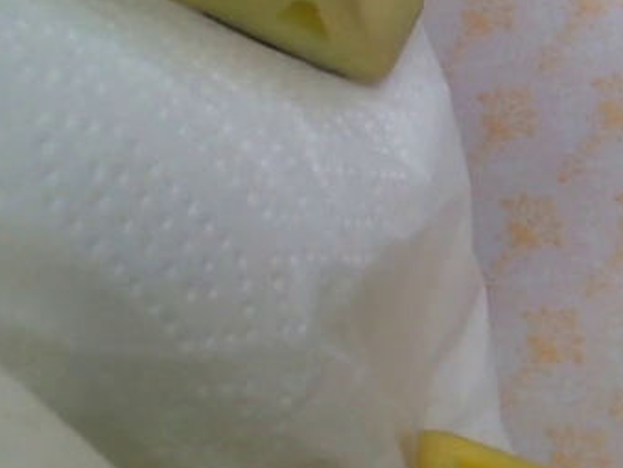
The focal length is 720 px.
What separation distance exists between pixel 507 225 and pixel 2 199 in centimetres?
57.3

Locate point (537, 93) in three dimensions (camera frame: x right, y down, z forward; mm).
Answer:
(187, -117, 578)

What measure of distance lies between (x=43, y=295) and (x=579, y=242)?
0.56 meters

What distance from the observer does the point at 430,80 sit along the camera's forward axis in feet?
0.28

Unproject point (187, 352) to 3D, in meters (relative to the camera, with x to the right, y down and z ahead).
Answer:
(-0.009, 0.009, 0.055)

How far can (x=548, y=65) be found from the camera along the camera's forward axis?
574mm

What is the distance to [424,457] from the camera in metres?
0.08

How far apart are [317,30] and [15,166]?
3.0 cm

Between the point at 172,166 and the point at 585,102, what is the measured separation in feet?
1.85

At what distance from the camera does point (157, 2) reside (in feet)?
0.20

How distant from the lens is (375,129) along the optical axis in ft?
0.24

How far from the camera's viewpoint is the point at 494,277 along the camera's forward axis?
1.958ft

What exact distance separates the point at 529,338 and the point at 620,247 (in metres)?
0.10

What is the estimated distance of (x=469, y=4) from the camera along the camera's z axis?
1.991 feet

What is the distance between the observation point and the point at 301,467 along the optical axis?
0.06 m

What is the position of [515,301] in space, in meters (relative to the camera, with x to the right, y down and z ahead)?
(0.169, 0.056, 0.588)

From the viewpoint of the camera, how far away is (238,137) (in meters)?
0.06
